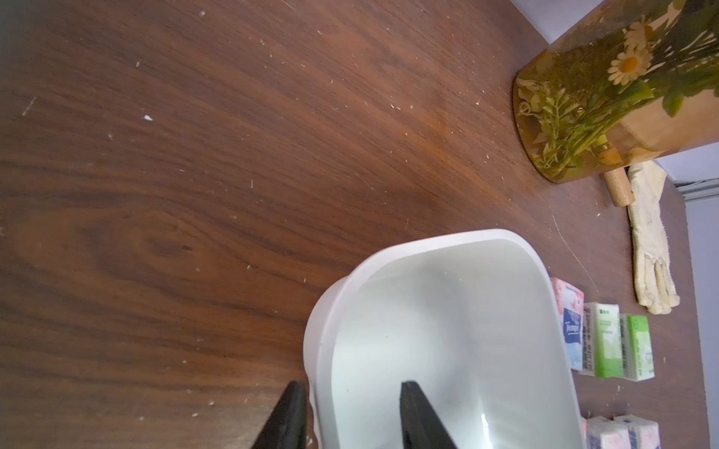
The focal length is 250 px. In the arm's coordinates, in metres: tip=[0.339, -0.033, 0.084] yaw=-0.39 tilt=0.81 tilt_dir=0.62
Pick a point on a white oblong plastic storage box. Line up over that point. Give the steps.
White oblong plastic storage box: at (440, 314)
Spot straight below the gripper: (306, 354)
Offset right in the image ≈ 0.104 m
Offset up in the image ≈ 0.018 m
Image right, in the arm's axes = (cos(yaw), sin(yaw)) = (cos(-0.39), sin(-0.39)) = (0.925, -0.380)
Image up, in the arm's axes = (-sin(yaw), cos(yaw)) = (0.380, 0.925)
Move = offset right × image right + offset up × image up = 0.104 × (0.925, -0.380) + 0.018 × (0.380, 0.925) = (0.103, -0.023) m
New position = tip + move = (0.339, -0.033) + (0.103, -0.023) = (0.442, -0.056) m
Length of the move = √(0.103² + (-0.023)²) = 0.106 m
Already lined up (within 0.02 m)? 0.106 ≥ 0.02, so no
